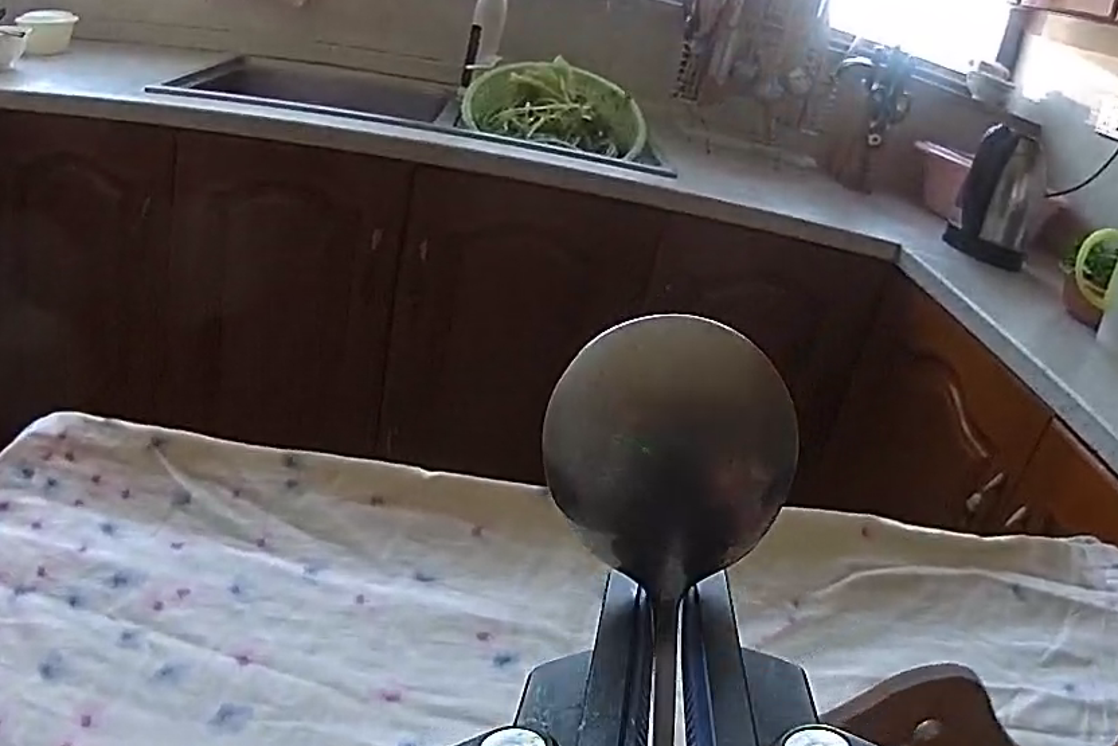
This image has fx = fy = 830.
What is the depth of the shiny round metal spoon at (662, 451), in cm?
11.4
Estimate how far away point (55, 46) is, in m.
1.125
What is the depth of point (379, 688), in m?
0.335
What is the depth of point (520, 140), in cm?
121.3
